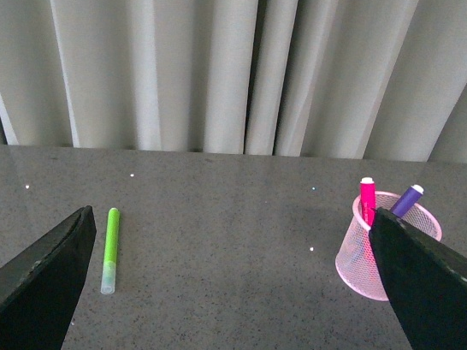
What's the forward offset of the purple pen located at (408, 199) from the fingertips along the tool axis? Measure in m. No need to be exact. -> 0.22 meters
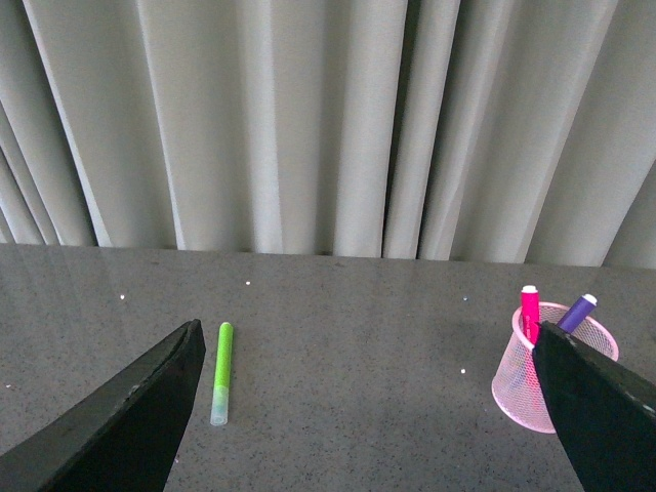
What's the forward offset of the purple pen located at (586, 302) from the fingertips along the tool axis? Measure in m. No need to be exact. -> 0.22 meters
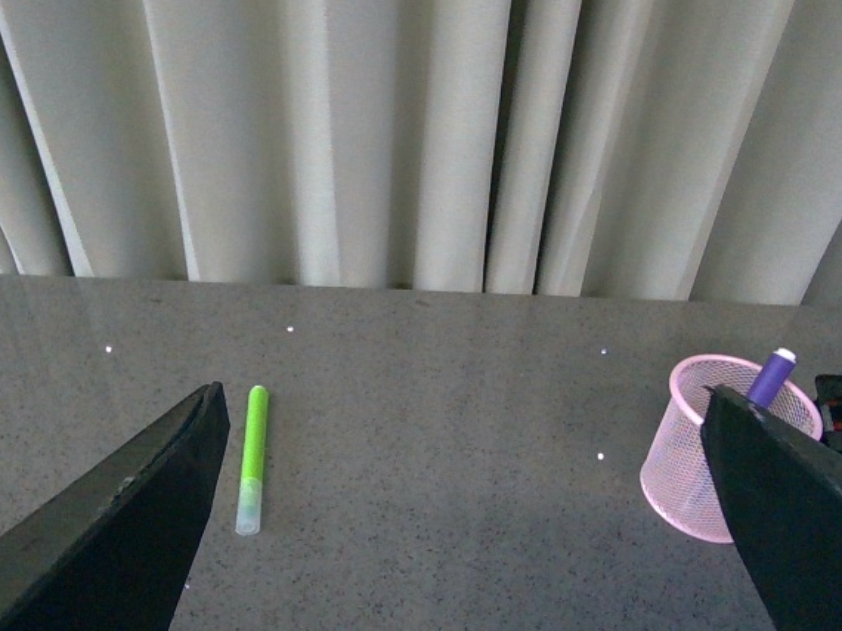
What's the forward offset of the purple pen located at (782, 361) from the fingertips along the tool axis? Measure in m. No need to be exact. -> 0.23 meters
